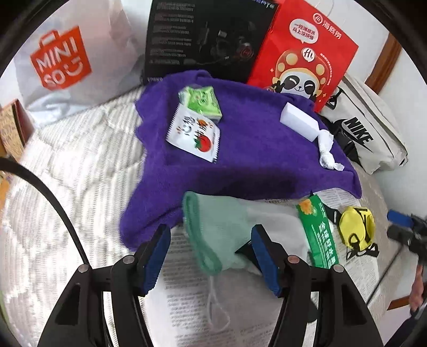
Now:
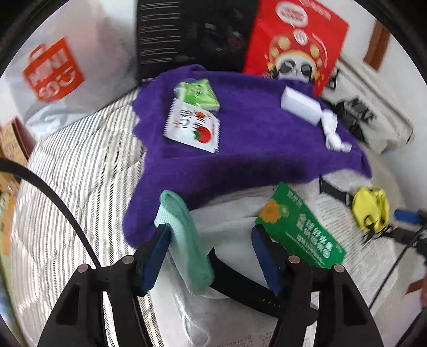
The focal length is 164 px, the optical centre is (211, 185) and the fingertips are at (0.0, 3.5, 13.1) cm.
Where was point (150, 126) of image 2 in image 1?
[153, 129]
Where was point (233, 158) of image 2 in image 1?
[230, 170]
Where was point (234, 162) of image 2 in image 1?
[231, 174]
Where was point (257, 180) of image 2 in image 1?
[252, 193]
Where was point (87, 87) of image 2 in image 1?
[93, 80]
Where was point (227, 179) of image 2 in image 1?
[224, 190]
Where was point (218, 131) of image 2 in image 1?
[218, 140]
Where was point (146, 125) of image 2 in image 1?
[148, 127]
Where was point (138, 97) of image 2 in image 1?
[141, 96]
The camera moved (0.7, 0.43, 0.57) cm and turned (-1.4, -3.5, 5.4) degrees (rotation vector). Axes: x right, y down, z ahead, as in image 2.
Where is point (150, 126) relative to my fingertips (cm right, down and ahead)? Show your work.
Same point in image 1: (153, 129)
Lens distortion: small
With the camera's turn undone = (153, 129) rotated by (1.4, 3.5, -5.4) degrees = (159, 131)
Disparity in x = 159 - 150 = 9 px, too small to triangulate
Estimated depth ≈ 16.4 cm
Right of the camera ≈ -6.7 cm
Down from the camera ≈ -6.5 cm
From the fingertips = (right, down, depth) - fingertips = (-6.7, -6.5, 16.4) - (0.0, 3.5, 13.1) = (-6.7, -10.0, 3.3) cm
Would closing now pinch that exact spot? no
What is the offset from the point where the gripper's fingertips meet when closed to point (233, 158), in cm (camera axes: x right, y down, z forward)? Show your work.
Same point in image 1: (230, 170)
Lens distortion: small
With the camera's turn undone = (230, 170) rotated by (1.4, 3.5, -5.4) degrees = (239, 164)
Disparity in x = 239 - 233 = 6 px, too small to triangulate
Estimated depth ≈ 14.0 cm
Right of the camera = (x - centre x) * depth / focal length = (233 - 211) * 14.0 / 164 = 1.9 cm
Down from the camera = (y - centre y) * depth / focal length = (158 - 185) * 14.0 / 164 = -2.3 cm
From the fingertips = (right, down, depth) - fingertips = (1.9, -2.3, 14.0) - (0.0, 3.5, 13.1) = (1.9, -5.8, 0.9) cm
Would closing now pinch that exact spot? no
